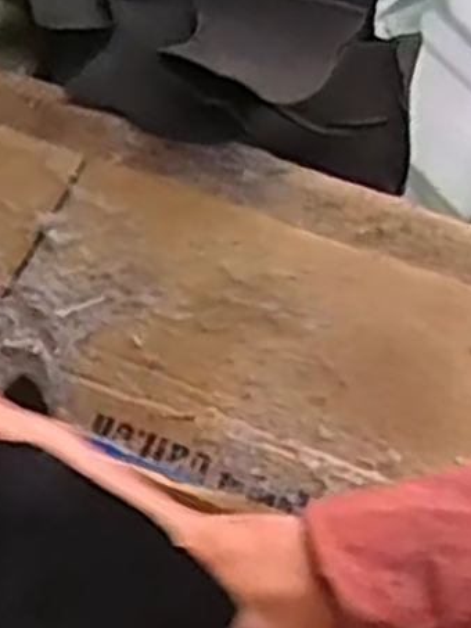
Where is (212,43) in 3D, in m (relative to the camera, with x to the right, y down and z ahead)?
(-0.013, -0.158, 0.640)

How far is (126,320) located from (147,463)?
77 millimetres

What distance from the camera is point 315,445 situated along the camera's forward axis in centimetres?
51.1

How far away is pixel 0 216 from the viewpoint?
0.566 metres

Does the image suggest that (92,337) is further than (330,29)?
No

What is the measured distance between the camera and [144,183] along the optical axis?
1.899ft

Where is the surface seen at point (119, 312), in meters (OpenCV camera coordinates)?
(-0.057, -0.001, 0.539)

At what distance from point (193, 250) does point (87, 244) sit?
5.4 cm

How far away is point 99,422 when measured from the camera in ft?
1.673

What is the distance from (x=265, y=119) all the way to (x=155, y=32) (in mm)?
84

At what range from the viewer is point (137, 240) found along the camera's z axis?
22.01 inches

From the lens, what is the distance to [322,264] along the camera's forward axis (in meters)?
0.561

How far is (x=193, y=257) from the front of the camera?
1.836ft

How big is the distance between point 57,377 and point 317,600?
0.234 meters

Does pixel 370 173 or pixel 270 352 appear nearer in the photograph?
pixel 270 352

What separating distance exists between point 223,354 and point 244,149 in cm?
13.2

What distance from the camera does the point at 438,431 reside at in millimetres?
517

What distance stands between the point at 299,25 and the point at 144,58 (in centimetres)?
9.7

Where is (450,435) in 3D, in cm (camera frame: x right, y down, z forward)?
(9.6, 5.4, 51.6)

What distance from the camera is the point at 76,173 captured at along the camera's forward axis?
22.76 inches
